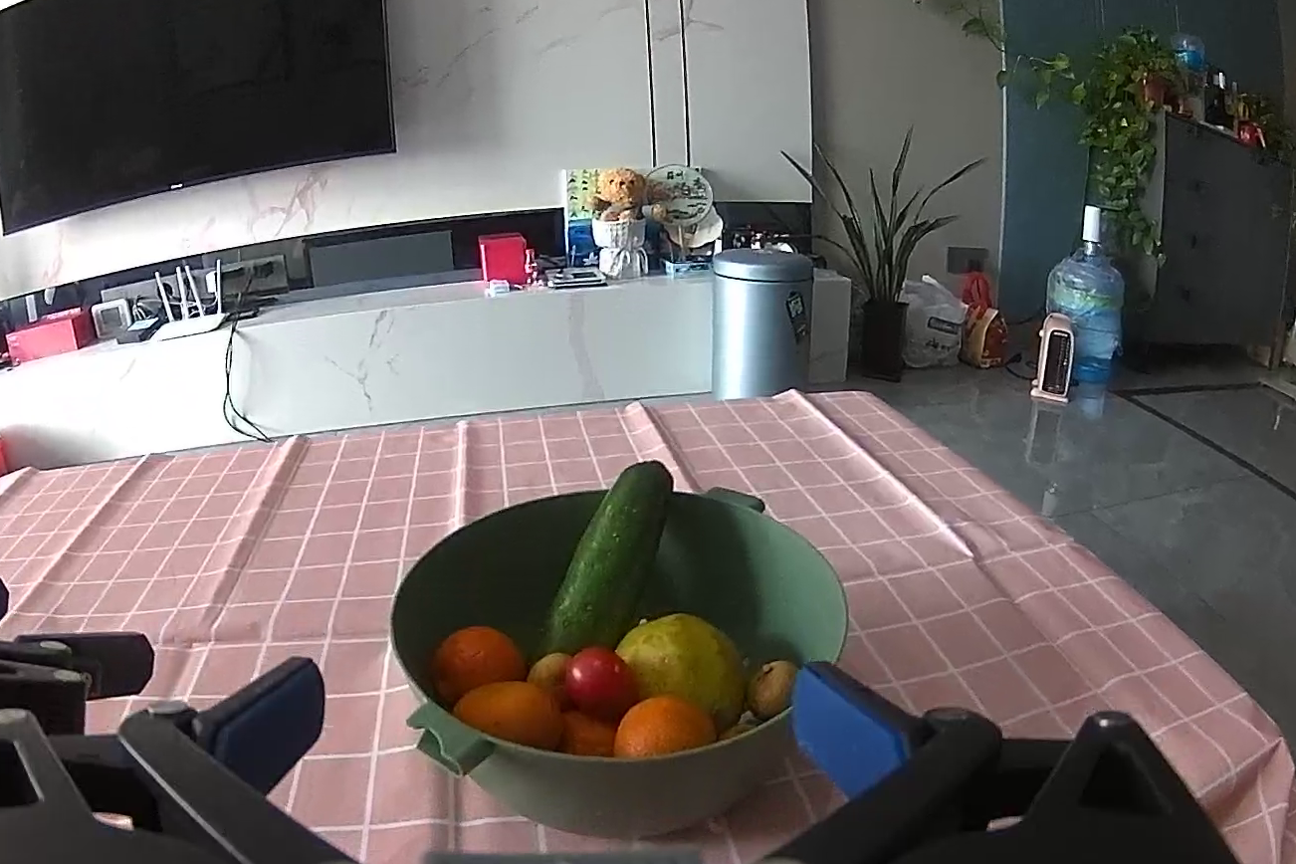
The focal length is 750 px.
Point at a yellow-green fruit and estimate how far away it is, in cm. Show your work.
Location: (685, 657)
Opposite edges: (624, 637), (748, 693)
Size in pixels = √((748 - 624)² + (693 - 637)²) = 136 px
Physical size ≈ 6.0 cm
Depth = focal length · physical size / size in pixels = 750 · 6.0 / 136 = 33.1 cm
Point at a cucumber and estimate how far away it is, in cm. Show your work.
Location: (609, 568)
Opposite edges: (576, 547), (649, 577)
Size in pixels = √((649 - 576)² + (577 - 547)²) = 79 px
Physical size ≈ 3.8 cm
Depth = focal length · physical size / size in pixels = 750 · 3.8 / 79 = 36.1 cm
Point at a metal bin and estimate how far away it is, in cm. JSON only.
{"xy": [760, 321], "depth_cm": 165.9}
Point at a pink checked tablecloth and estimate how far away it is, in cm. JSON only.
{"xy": [224, 536], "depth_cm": 54.4}
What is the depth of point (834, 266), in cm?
211.4
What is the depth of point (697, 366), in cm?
193.3
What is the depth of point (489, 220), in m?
1.989
